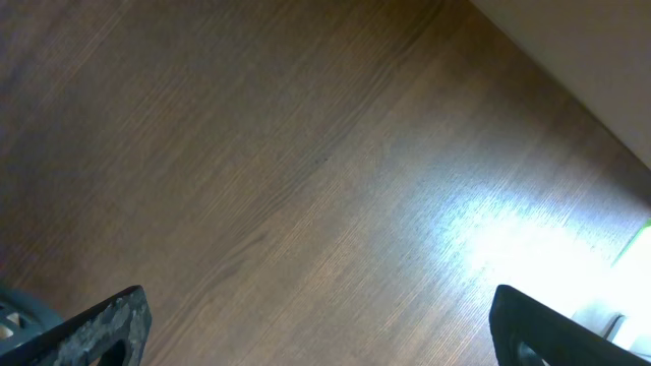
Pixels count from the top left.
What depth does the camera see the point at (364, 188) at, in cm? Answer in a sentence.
The camera's distance to the point at (364, 188) comes out to 39.5 cm.
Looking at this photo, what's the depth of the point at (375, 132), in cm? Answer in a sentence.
The depth of the point at (375, 132) is 39.4 cm.
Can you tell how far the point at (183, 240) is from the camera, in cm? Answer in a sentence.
The point at (183, 240) is at a depth of 37.6 cm.
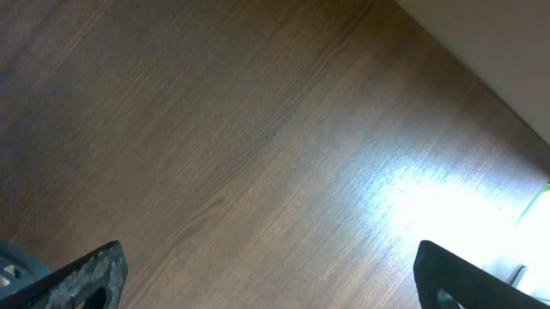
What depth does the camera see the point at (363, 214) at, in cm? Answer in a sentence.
The camera's distance to the point at (363, 214) comes out to 40.6 cm.
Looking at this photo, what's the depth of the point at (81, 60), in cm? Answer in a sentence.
The depth of the point at (81, 60) is 36.1 cm.
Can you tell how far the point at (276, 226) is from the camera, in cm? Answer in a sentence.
The point at (276, 226) is at a depth of 39.4 cm.
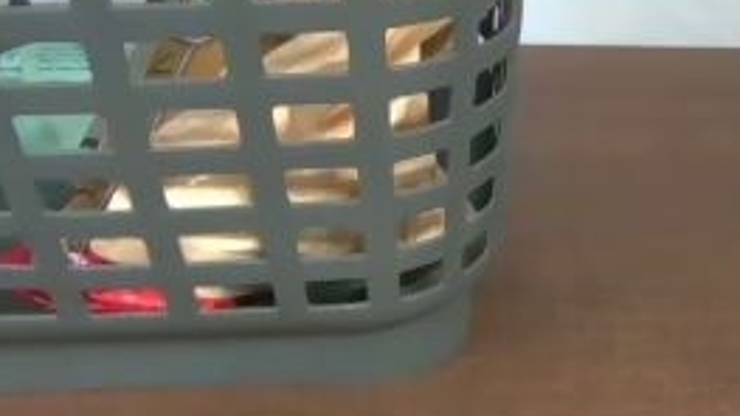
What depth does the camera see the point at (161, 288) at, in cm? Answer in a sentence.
The camera's distance to the point at (161, 288) comes out to 32.4 cm.
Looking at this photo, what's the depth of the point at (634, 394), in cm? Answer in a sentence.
The depth of the point at (634, 394) is 33.3 cm.
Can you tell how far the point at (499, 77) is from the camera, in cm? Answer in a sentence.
The point at (499, 77) is at a depth of 29.6 cm.
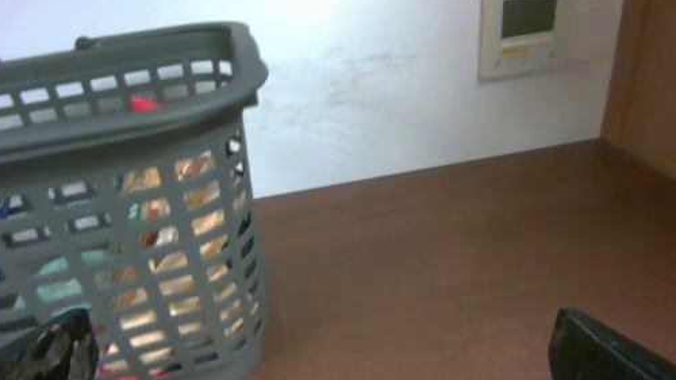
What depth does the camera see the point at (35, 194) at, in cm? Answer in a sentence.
The camera's distance to the point at (35, 194) comes out to 24.7 cm.
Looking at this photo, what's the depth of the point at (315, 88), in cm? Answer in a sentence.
The depth of the point at (315, 88) is 61.8 cm.
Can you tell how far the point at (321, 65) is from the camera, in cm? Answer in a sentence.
The point at (321, 65) is at a depth of 60.2 cm.
